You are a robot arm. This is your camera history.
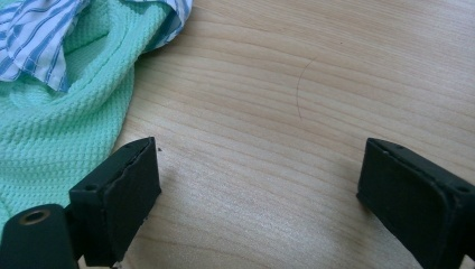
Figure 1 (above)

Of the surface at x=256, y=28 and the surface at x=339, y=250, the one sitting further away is the surface at x=256, y=28.
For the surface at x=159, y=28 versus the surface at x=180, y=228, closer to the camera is the surface at x=180, y=228.
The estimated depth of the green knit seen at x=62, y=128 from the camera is 0.10 metres.
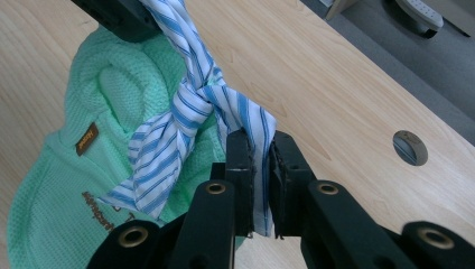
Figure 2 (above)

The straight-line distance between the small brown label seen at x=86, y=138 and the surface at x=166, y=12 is 0.08 metres.
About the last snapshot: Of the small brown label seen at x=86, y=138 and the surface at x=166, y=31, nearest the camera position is the surface at x=166, y=31.
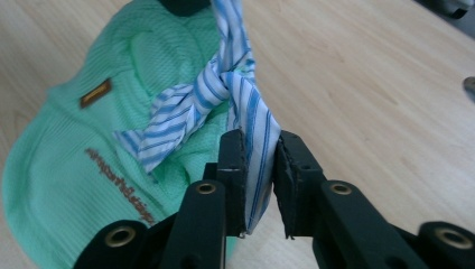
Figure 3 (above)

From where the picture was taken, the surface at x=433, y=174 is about 0.22 metres away.
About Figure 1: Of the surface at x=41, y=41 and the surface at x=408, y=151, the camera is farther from the surface at x=41, y=41.
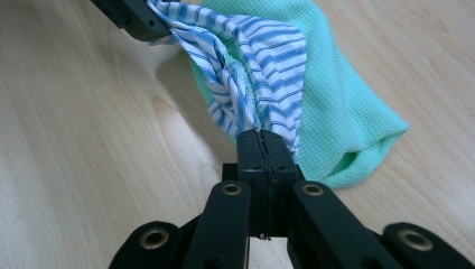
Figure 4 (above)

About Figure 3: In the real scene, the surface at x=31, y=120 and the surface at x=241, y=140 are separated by 0.19 metres, point to point.
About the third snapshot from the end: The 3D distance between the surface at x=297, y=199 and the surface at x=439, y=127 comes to 0.37 metres.
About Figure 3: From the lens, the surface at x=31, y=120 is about 0.19 metres away.
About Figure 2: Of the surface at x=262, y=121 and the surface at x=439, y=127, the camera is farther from the surface at x=439, y=127.
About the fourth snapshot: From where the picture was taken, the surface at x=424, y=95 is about 0.20 metres away.
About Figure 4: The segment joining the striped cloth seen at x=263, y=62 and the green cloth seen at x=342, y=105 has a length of 0.06 metres.
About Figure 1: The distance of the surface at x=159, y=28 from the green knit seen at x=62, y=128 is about 0.07 metres.
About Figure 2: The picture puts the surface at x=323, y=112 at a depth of 0.31 metres.
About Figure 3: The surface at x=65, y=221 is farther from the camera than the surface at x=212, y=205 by 0.10 metres.
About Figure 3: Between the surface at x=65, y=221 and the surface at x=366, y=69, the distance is 0.31 metres.
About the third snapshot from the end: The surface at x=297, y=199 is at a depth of 0.07 metres.
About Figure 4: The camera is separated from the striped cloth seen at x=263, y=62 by 0.13 metres.
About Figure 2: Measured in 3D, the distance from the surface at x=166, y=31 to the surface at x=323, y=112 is 0.24 metres.
